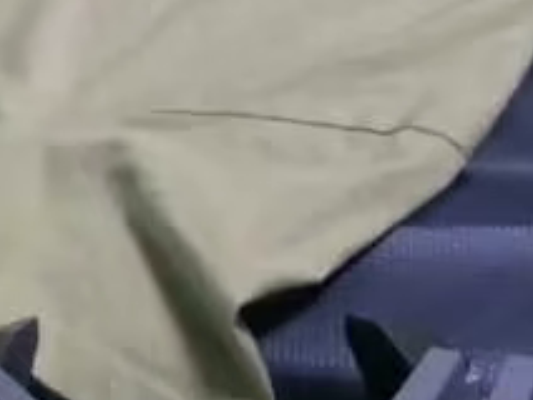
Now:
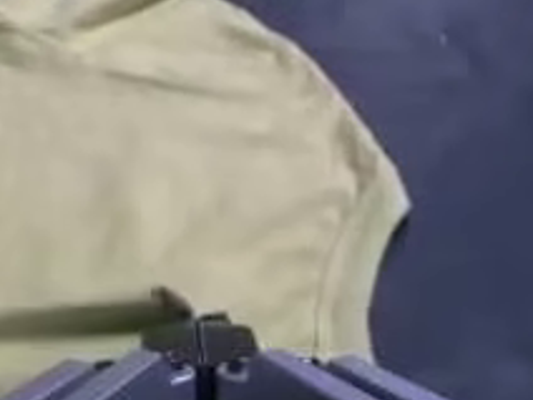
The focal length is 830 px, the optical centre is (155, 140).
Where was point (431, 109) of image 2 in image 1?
out of view
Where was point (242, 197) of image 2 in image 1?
out of view
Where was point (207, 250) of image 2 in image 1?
out of view
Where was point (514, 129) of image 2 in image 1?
out of view
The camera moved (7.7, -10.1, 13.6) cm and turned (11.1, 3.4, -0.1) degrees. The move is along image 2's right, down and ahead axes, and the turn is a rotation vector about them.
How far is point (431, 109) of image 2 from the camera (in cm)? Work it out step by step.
Same point in image 1: out of view, so can't triangulate
Depth: about 40.4 cm
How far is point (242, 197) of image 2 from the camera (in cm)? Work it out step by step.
Same point in image 1: out of view, so can't triangulate
Depth: about 35.2 cm
